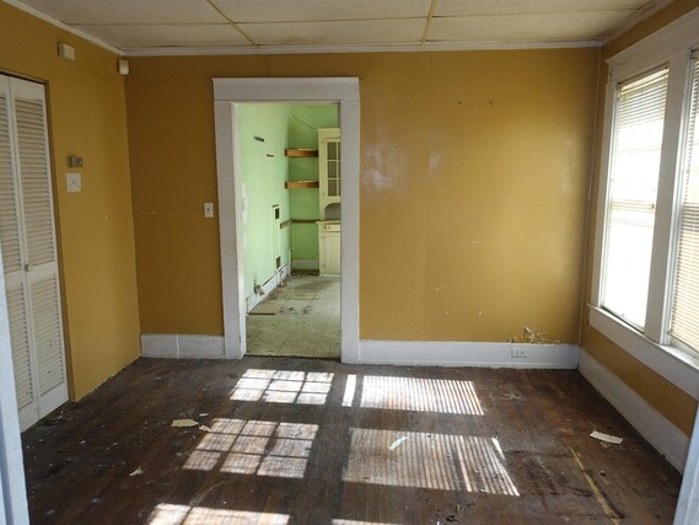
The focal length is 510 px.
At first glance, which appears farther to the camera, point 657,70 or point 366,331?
point 366,331

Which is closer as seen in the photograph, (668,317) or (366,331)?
(668,317)

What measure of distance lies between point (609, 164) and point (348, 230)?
2090mm

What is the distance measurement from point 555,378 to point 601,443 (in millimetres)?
1036

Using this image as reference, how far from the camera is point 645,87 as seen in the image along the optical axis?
3350mm

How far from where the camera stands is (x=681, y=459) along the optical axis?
2.80m

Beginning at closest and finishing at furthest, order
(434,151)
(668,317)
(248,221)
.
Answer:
(668,317), (434,151), (248,221)

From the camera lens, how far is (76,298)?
3.72m

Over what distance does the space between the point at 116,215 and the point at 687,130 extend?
13.5 ft

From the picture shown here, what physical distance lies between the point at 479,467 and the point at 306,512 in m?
1.04

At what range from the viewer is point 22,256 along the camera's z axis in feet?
10.6

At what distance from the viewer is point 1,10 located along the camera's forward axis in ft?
9.75

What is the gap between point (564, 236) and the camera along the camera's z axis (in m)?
4.25

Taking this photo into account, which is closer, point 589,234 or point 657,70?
point 657,70

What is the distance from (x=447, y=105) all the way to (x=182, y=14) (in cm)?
211

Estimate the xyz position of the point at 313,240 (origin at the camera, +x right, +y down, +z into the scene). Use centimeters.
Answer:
(-63, -39, 897)

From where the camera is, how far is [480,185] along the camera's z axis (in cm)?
425

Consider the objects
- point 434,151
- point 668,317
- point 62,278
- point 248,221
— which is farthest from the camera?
point 248,221

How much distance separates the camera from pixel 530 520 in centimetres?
245

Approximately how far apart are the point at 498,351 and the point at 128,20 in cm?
381

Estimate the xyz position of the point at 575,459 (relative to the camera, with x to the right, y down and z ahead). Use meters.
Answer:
(1.33, 1.15, 2.98)

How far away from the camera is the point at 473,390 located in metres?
3.95

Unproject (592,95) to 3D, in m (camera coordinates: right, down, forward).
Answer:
(1.95, -1.34, 4.07)
